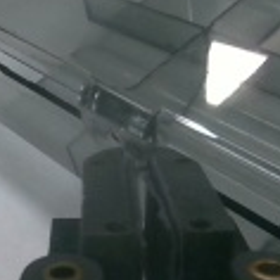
Q: checking depth order, the surface at x=226, y=112 or the surface at x=29, y=271 nearer the camera? Reply in plain English.
A: Of the surface at x=226, y=112 and the surface at x=29, y=271, the camera is closer to the surface at x=29, y=271.
Q: What's the distance to the surface at x=257, y=114 from the camera position, in millimetres? Reply in plain English.
A: The surface at x=257, y=114 is at a depth of 169 millimeters.
Q: How much distance separates the camera from the surface at x=65, y=252, in millimetres? Reply in plain English.
A: Relative to the camera, the surface at x=65, y=252 sits at a depth of 78 millimeters.
Q: I'm trying to figure out if the surface at x=153, y=250 or the surface at x=257, y=39 is closer to the camera. Which? Reply in plain English.
A: Measured from the camera, the closer of the surface at x=153, y=250 and the surface at x=257, y=39 is the surface at x=153, y=250.
Q: What's the distance between the surface at x=114, y=27 and the surface at x=226, y=112, in millimetres? Reply in plain English.
A: The surface at x=226, y=112 lies at a distance from the surface at x=114, y=27 of about 59 millimeters.
